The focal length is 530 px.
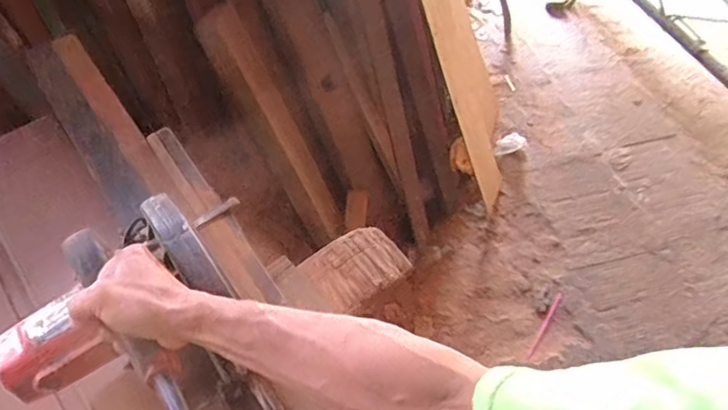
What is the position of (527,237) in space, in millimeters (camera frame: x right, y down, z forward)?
(495, 98, 1597)

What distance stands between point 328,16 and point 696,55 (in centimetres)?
120.5

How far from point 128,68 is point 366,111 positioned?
59.9 centimetres

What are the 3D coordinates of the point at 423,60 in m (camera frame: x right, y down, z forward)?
(0.146, -0.357, 1.305)

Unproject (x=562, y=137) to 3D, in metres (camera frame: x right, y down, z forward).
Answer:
(0.670, -0.226, 1.783)

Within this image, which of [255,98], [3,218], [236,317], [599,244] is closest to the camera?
[236,317]

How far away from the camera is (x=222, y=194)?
1.438m

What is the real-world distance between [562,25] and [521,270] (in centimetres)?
102.2

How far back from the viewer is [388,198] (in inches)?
58.37

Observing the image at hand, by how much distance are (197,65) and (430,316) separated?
0.893 meters

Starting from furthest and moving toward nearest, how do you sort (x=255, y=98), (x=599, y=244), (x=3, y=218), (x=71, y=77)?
(x=599, y=244), (x=255, y=98), (x=71, y=77), (x=3, y=218)

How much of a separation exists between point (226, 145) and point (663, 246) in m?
1.282

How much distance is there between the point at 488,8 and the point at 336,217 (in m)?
1.071

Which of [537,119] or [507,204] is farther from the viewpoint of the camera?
[537,119]

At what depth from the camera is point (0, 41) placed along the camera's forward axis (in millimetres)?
1232

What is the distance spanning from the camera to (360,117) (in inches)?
55.42

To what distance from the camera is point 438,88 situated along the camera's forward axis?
138.9cm

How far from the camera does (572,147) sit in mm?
1755

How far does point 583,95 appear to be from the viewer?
74.46 inches

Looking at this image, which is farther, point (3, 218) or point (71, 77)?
point (71, 77)

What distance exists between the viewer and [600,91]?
1.877 meters

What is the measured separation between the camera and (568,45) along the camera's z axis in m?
1.947

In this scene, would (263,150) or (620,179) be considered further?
(620,179)
